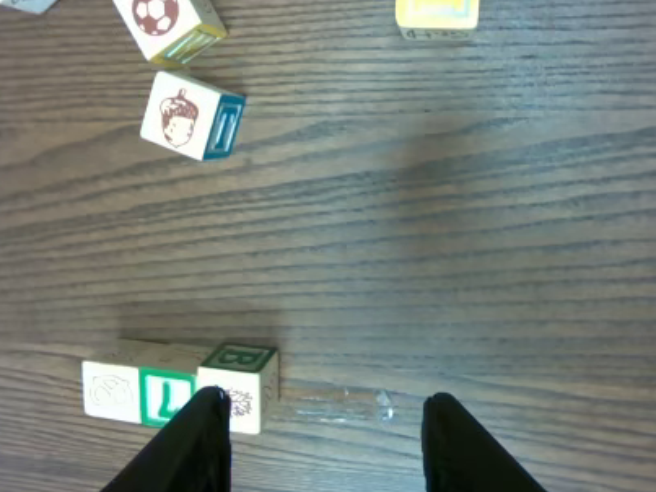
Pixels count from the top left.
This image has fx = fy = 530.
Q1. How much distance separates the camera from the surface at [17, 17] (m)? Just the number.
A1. 0.263

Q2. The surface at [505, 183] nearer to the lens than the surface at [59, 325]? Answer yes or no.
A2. Yes.

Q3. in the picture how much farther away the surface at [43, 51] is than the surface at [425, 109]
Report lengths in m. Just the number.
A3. 0.035

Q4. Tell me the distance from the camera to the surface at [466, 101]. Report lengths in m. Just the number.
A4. 0.225

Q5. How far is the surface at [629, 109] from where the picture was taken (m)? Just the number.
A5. 0.211

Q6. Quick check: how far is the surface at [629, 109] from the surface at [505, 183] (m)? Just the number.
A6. 0.057

